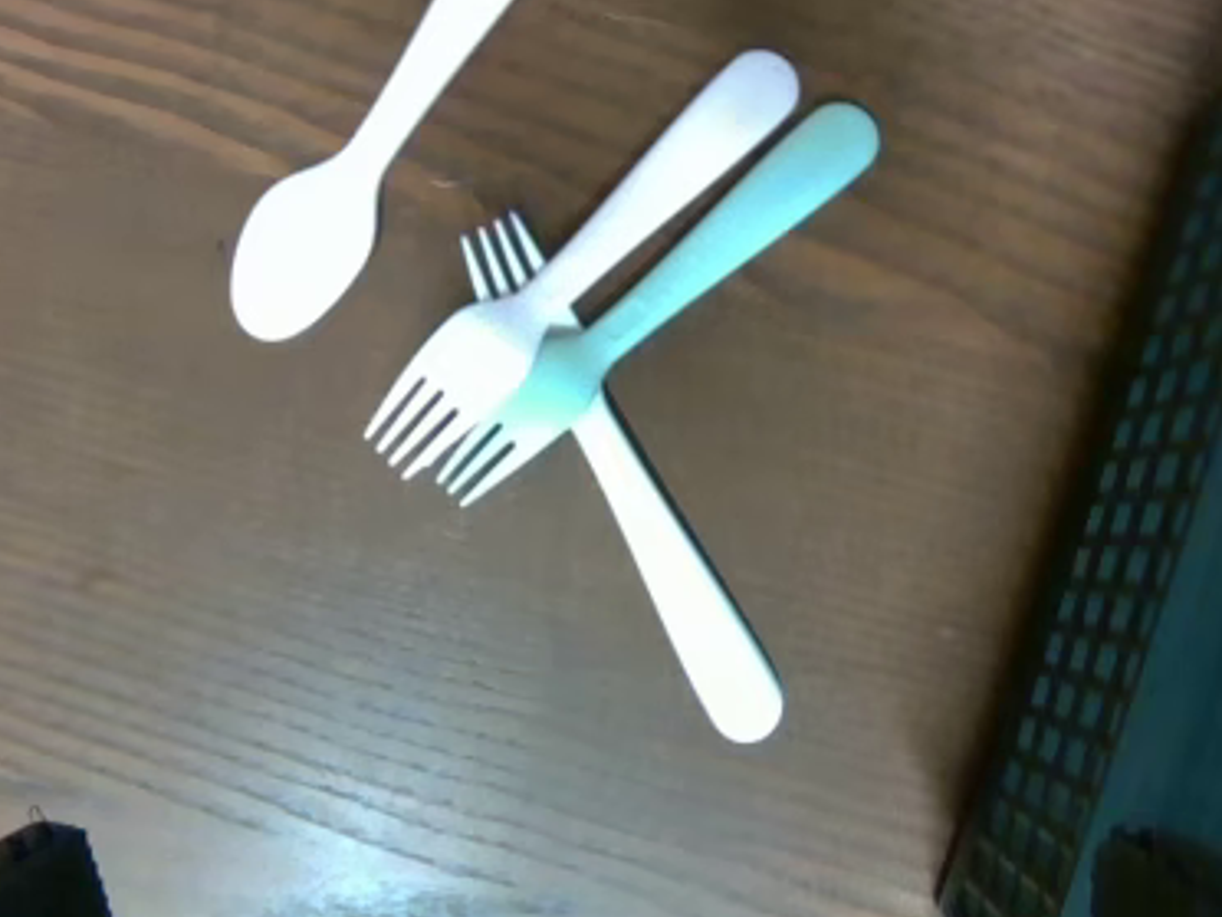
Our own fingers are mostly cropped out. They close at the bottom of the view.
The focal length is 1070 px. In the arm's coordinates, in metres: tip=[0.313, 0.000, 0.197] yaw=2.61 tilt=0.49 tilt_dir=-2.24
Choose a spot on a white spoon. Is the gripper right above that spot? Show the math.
White spoon: pixel (303, 244)
Spot straight below the gripper: (529, 645)
Error right in the image ≈ -0.064 m
Error up in the image ≈ 0.111 m
Image right, in the arm's axes = (cos(yaw), sin(yaw)) = (cos(2.61), sin(2.61)) = (-0.862, 0.507)
Image up, in the arm's axes = (-sin(yaw), cos(yaw)) = (-0.507, -0.862)
Move = error right * image right + error up * image up = -0.064 * (-0.862, 0.507) + 0.111 * (-0.507, -0.862) = (-0.001, -0.128) m
Target = tip + move = (0.313, 0.000) + (-0.001, -0.128) = (0.312, -0.128) m
Distance to move = sqrt((-0.001)^2 + (-0.128)^2) = 0.128 m
Lined up (within 0.02 m)? 0.128 >= 0.02, so no
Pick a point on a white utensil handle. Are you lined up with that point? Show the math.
White utensil handle: pixel (714, 639)
Spot straight below the gripper: (529, 645)
Error right in the image ≈ 0.052 m
Error up in the image ≈ 0.002 m
Image right, in the arm's axes = (cos(yaw), sin(yaw)) = (cos(2.61), sin(2.61)) = (-0.862, 0.507)
Image up, in the arm's axes = (-sin(yaw), cos(yaw)) = (-0.507, -0.862)
Move = error right * image right + error up * image up = 0.052 * (-0.862, 0.507) + 0.002 * (-0.507, -0.862) = (-0.046, 0.025) m
Target = tip + move = (0.313, 0.000) + (-0.046, 0.025) = (0.267, 0.025) m
Distance to move = sqrt((-0.046)^2 + 0.025^2) = 0.052 m
Lined up (within 0.02 m)? 0.052 >= 0.02, so no
